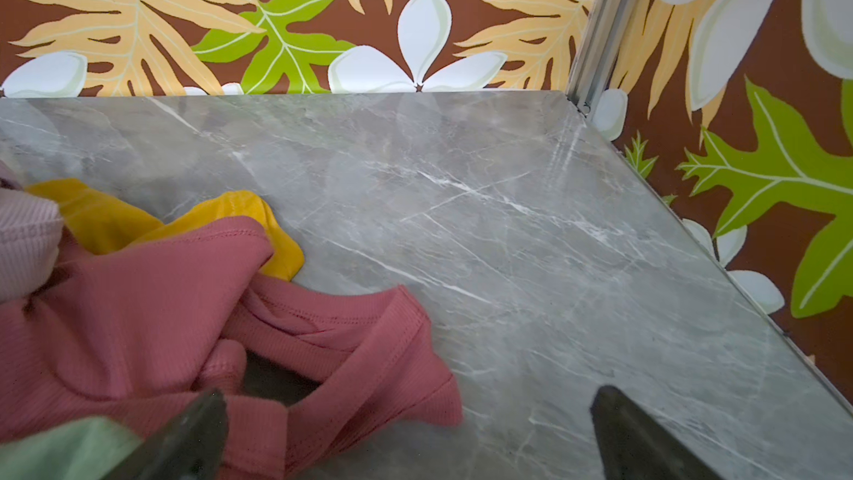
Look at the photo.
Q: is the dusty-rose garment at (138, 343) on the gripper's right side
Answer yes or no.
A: No.
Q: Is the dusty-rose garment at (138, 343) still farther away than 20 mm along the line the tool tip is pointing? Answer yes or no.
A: Yes.
